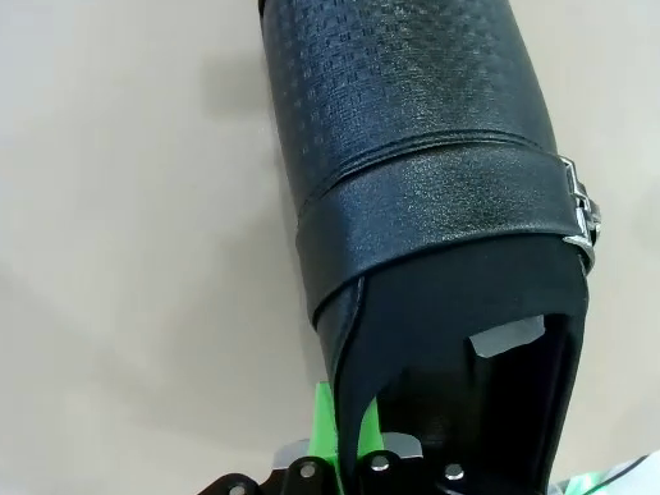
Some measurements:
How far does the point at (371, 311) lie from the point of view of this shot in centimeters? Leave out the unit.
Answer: 9.5
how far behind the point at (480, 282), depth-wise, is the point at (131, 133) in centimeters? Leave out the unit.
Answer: 7.0
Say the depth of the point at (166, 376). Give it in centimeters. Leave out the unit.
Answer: 18.9
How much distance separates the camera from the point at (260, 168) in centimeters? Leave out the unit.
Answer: 17.0
